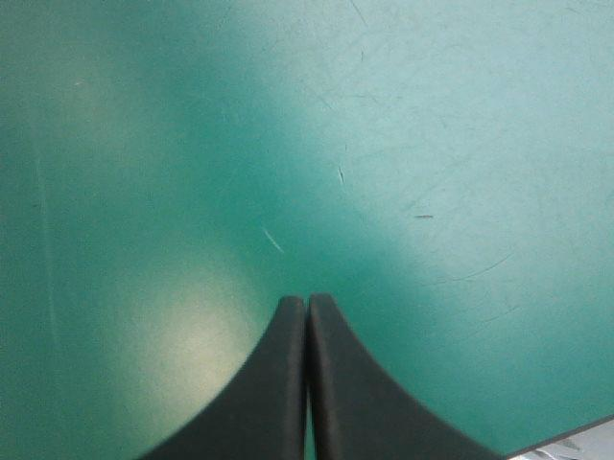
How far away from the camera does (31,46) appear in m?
0.30

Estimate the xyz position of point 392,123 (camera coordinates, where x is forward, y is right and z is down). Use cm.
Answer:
(26.4, 5.0, -4.7)

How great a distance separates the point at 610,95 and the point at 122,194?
27.5 cm

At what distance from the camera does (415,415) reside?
0.07 m

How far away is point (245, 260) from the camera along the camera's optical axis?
27.0cm

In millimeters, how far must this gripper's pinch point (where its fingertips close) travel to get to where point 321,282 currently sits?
143

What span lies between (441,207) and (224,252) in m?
0.12

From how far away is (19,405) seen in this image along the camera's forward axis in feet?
0.93

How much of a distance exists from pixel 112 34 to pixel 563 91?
26.2cm

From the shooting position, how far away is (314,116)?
0.27m

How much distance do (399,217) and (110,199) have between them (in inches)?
6.71

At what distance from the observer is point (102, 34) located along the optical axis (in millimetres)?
296

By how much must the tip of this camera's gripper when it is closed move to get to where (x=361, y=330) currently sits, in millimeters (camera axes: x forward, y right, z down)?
(136, 30, 35)

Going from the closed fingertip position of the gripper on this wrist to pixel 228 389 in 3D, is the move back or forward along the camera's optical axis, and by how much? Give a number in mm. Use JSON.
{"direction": "back", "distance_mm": 43}

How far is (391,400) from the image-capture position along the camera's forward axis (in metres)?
0.07

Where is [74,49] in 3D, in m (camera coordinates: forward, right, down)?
(0.298, -0.142, -0.098)

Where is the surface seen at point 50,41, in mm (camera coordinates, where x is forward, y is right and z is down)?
(301, -159, -104)

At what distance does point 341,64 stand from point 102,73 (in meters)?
0.15

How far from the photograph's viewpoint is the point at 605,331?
23.8 cm

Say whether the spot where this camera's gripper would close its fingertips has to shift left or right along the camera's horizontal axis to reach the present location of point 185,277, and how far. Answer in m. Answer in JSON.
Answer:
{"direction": "left", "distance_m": 0.069}

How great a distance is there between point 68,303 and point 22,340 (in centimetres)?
3.7

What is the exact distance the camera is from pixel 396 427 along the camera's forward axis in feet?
0.21
